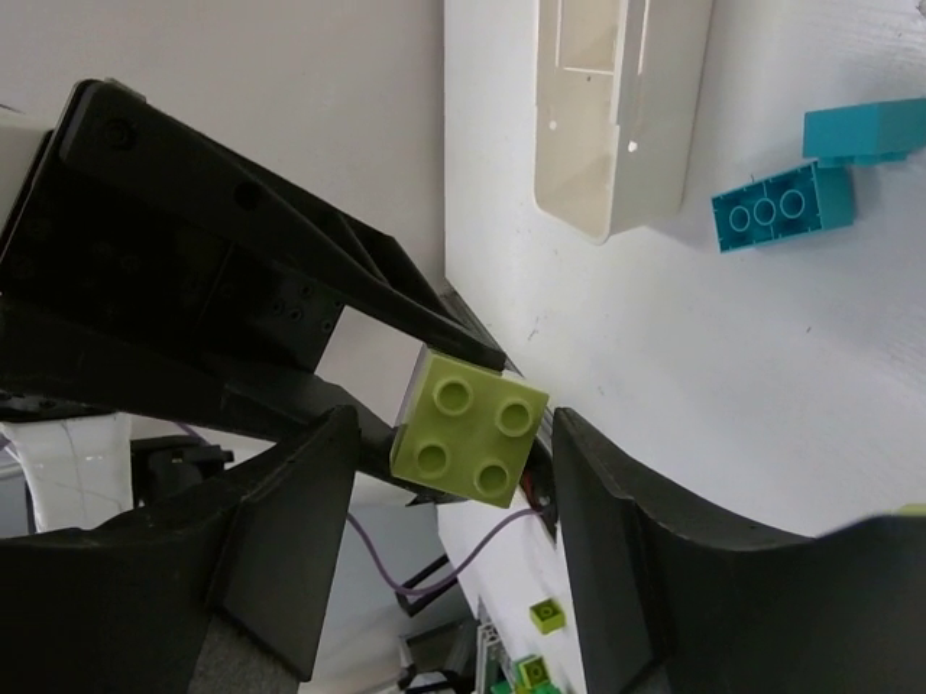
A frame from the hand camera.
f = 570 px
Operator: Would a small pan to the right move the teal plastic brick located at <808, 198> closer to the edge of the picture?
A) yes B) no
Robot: B) no
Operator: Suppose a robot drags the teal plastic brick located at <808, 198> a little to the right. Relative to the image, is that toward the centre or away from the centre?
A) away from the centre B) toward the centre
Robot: A) away from the centre
